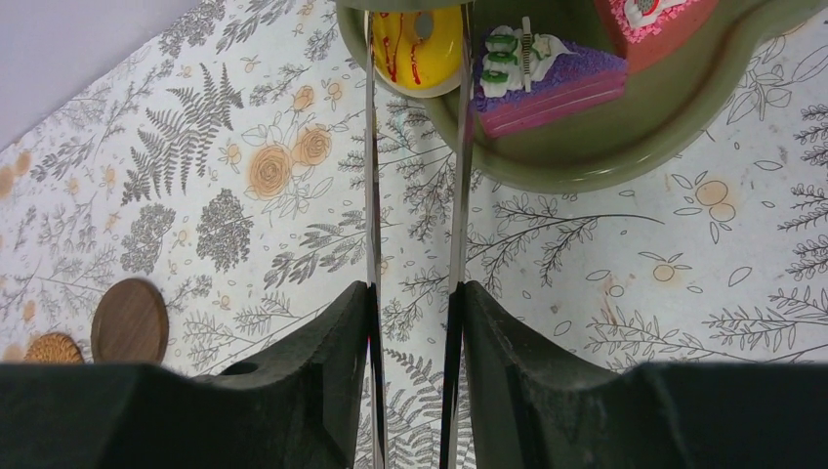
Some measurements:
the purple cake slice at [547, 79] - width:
4 centimetres.
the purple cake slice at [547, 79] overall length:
6 centimetres.
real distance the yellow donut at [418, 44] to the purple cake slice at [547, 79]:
6 centimetres.
